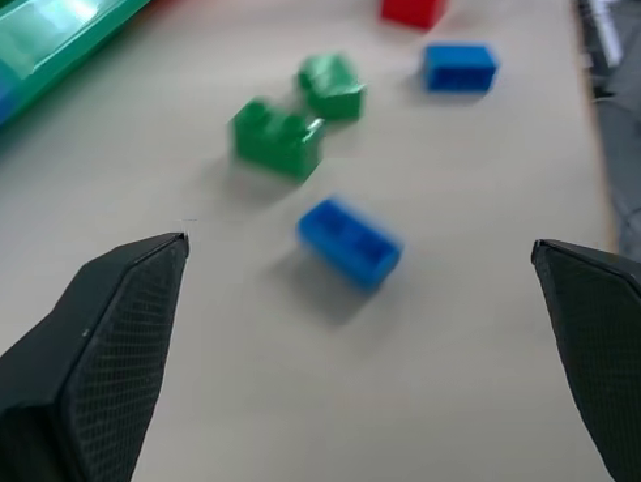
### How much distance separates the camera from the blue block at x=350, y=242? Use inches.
Approximately 6.8 inches

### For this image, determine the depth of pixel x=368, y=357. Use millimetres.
Approximately 154 millimetres

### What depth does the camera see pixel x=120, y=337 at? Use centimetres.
Approximately 6.9 centimetres

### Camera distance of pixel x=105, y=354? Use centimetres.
Approximately 6.5 centimetres

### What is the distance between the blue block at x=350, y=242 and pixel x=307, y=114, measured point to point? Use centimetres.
Approximately 8.6 centimetres

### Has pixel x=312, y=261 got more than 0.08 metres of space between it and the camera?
Yes

